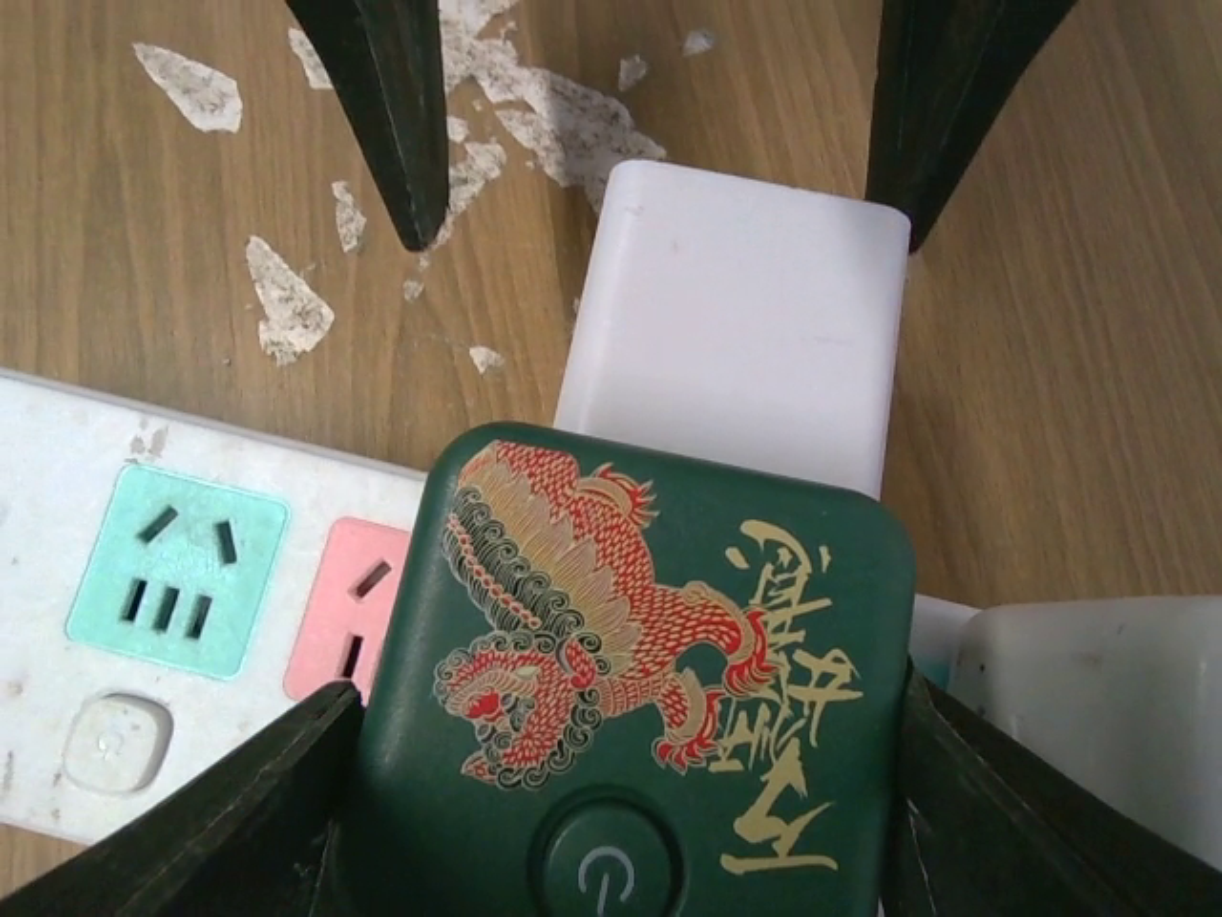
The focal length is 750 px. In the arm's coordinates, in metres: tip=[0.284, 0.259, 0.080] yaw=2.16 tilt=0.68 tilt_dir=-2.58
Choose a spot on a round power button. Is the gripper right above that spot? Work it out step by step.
Round power button: pixel (602, 877)
Going straight down, the gripper lands at: (617, 718)
Gap right in the image ≈ -0.003 m
Gap up in the image ≈ -0.013 m
Image right, in the arm's axes = (cos(yaw), sin(yaw)) = (cos(2.16), sin(2.16)) = (-0.556, 0.831)
Image up, in the arm's axes = (-sin(yaw), cos(yaw)) = (-0.831, -0.556)
Move = gap right * image right + gap up * image up = -0.003 * (-0.556, 0.831) + (-0.013) * (-0.831, -0.556) = (0.012, 0.005) m
New position = tip + move = (0.284, 0.259) + (0.012, 0.005) = (0.296, 0.264) m
Length of the move = sqrt(0.012^2 + 0.005^2) = 0.013 m
Lined up (within 0.02 m)? 0.013 < 0.02, so yes
